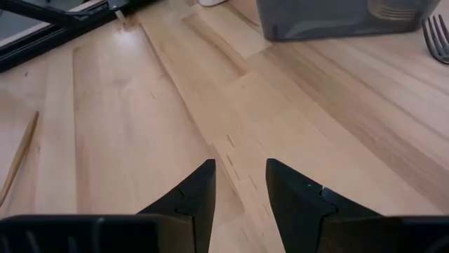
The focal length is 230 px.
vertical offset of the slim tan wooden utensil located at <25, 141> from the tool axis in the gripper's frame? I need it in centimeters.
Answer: The up/down offset of the slim tan wooden utensil located at <25, 141> from the tool axis, in gripper coordinates, is 6.3 centimeters down.
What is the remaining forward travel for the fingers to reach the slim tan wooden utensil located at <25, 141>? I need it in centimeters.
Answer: Ignoring sideways offset, the slim tan wooden utensil located at <25, 141> is ahead of the fingertips along the approach axis by 17.0 centimeters.
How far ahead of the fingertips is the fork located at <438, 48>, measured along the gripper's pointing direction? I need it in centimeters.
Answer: For the fingertips to be even with the fork located at <438, 48>, the arm must advance 14.0 centimeters.
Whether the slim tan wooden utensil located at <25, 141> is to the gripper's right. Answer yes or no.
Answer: no
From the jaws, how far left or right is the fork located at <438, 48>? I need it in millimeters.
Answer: Lining my fingers up with the fork located at <438, 48> takes a sideways move of 201 millimeters right.
